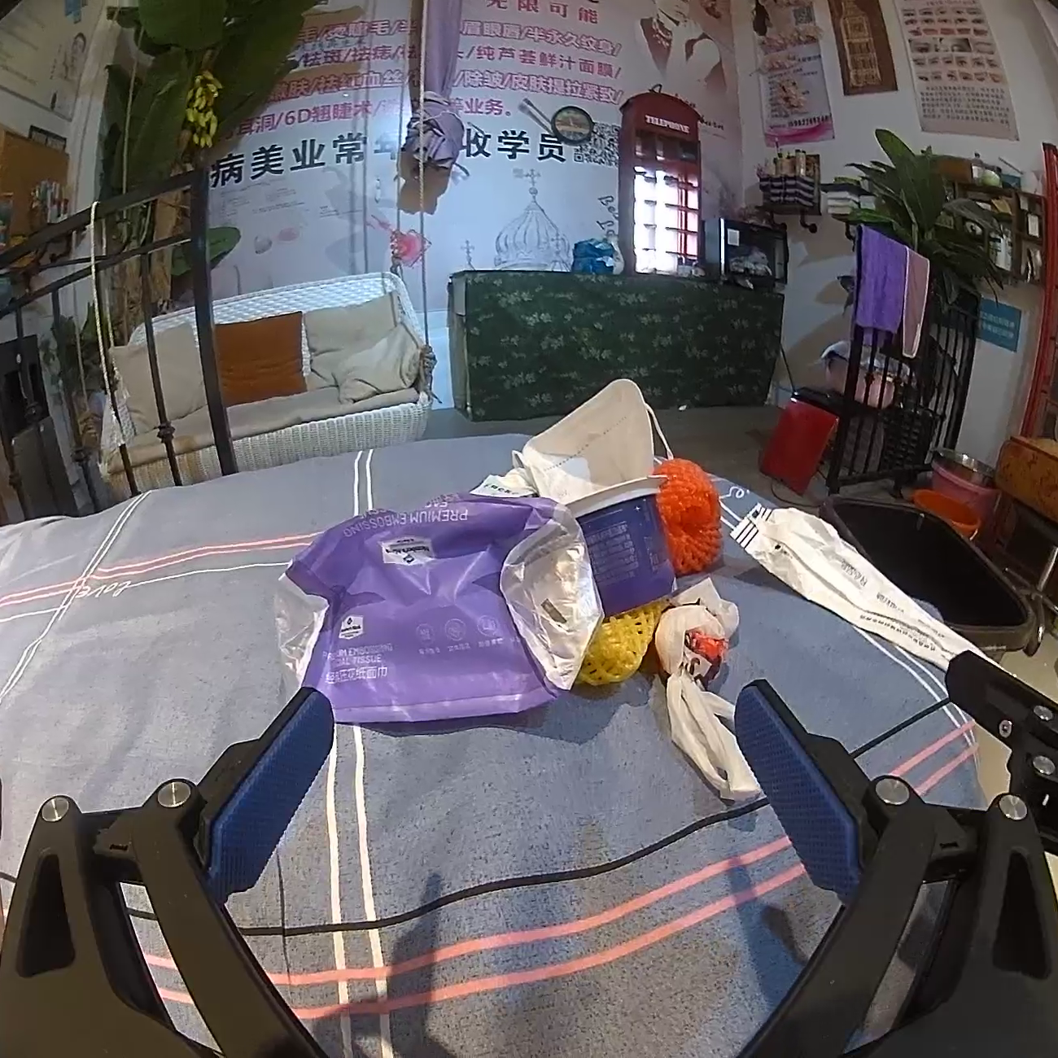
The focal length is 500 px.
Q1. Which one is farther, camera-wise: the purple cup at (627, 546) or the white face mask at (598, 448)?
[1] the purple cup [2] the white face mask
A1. 2

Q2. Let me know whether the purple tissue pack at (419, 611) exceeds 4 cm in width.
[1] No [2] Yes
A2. 2

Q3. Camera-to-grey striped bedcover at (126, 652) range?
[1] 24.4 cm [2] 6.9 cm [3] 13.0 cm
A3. 1

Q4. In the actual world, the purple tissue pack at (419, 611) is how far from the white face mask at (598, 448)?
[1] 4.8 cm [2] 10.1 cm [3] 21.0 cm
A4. 3

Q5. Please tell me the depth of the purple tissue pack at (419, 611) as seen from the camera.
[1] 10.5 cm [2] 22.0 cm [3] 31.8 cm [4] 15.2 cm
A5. 2

